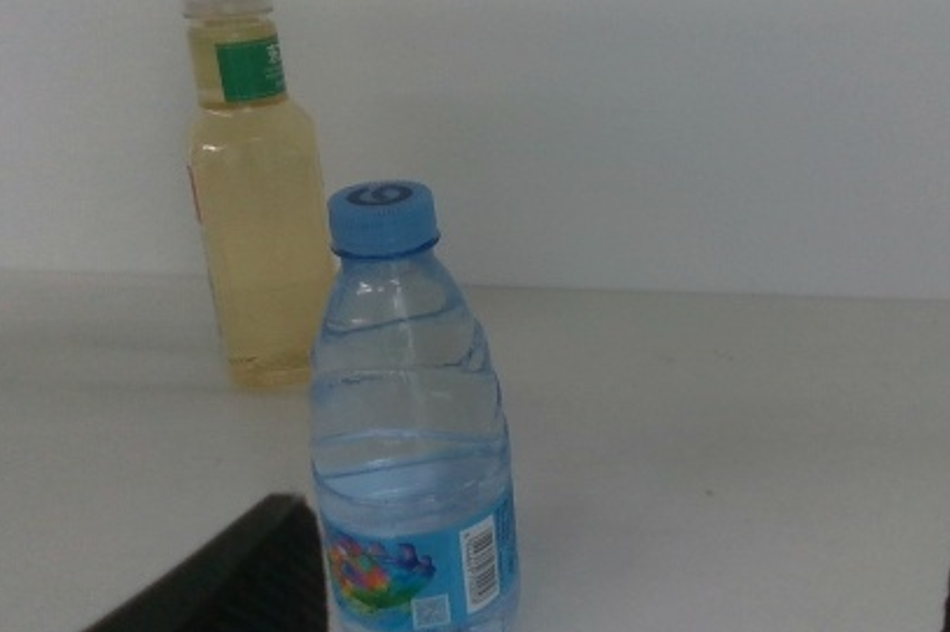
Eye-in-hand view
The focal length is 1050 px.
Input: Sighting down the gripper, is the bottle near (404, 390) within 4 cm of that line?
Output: No.
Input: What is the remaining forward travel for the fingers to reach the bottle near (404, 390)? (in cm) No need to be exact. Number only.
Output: 19
